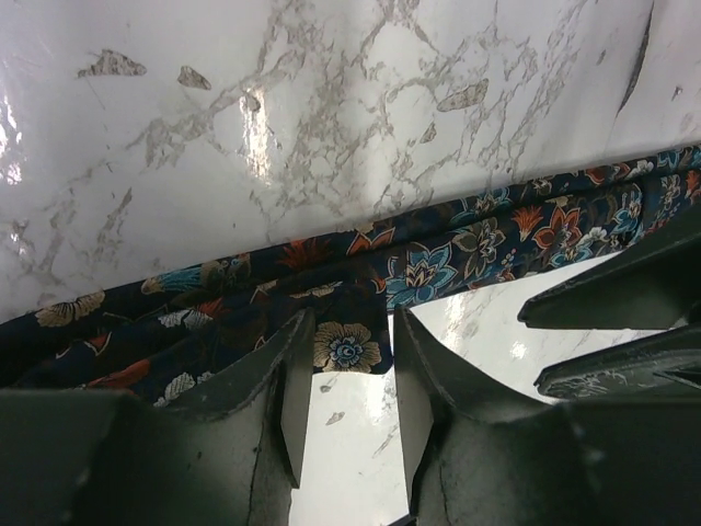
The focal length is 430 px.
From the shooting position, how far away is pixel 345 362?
0.502 feet

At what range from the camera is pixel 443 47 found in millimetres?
160

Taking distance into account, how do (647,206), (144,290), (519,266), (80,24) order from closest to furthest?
(80,24)
(144,290)
(519,266)
(647,206)

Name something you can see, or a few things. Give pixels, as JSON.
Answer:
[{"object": "floral tie", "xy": [438, 263]}]

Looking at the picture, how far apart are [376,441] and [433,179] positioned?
0.529ft

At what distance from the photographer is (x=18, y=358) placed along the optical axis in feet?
0.41

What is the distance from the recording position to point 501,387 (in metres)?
0.08

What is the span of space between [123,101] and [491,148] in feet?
0.49

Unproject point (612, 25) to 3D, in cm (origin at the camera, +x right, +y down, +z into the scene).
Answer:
(12.1, -11.3, 20.0)

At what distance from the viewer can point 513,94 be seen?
188 millimetres

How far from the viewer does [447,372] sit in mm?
89

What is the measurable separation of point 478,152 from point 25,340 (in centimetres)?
18.2

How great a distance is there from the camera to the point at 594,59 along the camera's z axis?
0.20m

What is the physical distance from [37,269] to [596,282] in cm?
18.6

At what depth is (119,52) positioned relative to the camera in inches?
4.41

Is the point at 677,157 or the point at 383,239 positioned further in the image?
the point at 677,157

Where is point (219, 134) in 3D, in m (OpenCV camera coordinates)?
(-0.043, -0.041, 0.134)

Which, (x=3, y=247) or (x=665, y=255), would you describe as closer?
(x=3, y=247)
